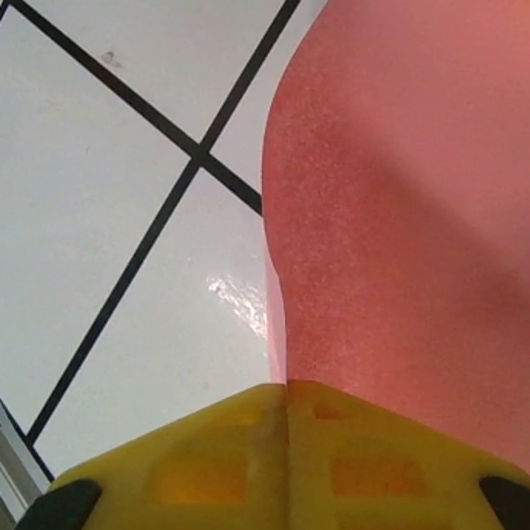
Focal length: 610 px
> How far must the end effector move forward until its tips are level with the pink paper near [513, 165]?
37 mm
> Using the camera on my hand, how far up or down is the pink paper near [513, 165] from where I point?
26 mm up
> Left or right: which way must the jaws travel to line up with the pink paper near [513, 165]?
Right
